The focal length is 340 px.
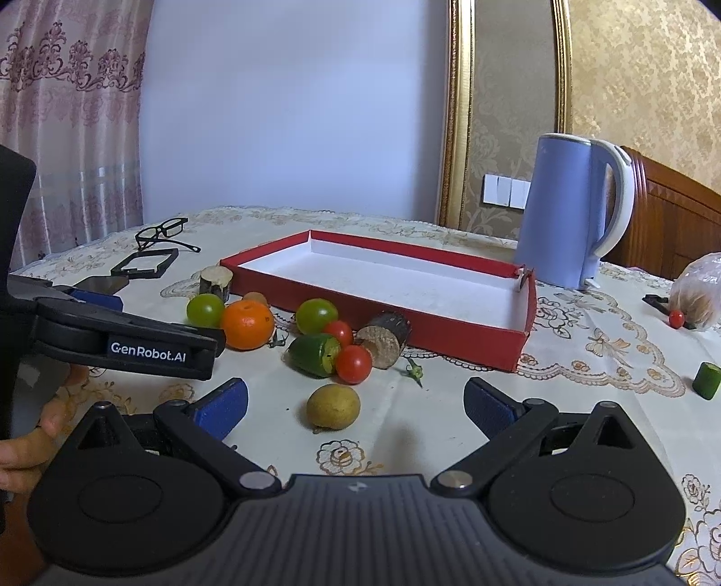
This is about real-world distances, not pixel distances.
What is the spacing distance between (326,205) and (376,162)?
0.751ft

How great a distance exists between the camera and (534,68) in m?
0.755

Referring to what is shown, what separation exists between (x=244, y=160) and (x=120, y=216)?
0.621 m

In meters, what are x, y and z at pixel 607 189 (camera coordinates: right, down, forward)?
(0.373, -0.167, 0.380)

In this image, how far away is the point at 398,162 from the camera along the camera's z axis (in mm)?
1037

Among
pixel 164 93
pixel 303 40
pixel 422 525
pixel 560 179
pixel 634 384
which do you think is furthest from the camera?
pixel 164 93

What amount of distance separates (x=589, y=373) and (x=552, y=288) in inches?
9.04

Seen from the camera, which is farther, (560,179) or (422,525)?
(560,179)

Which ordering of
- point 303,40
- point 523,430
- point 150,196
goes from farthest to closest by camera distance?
1. point 150,196
2. point 303,40
3. point 523,430

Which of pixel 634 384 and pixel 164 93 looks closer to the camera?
pixel 634 384

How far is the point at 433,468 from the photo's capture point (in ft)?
0.529

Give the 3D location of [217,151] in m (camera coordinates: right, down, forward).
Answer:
(-0.522, -0.563, 1.099)

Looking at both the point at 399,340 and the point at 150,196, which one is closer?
the point at 399,340

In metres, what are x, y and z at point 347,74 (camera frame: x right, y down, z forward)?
(-0.031, -0.756, 0.942)

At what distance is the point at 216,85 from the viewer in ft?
3.276

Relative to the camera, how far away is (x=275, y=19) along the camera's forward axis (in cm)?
87.5

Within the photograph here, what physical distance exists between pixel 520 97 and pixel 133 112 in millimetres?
1480

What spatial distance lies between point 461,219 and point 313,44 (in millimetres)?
793

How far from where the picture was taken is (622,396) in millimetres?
204

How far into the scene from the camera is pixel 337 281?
396 mm

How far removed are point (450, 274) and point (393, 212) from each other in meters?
0.730

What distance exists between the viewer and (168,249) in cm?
49.0

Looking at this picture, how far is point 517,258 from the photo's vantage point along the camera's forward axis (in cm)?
51.7
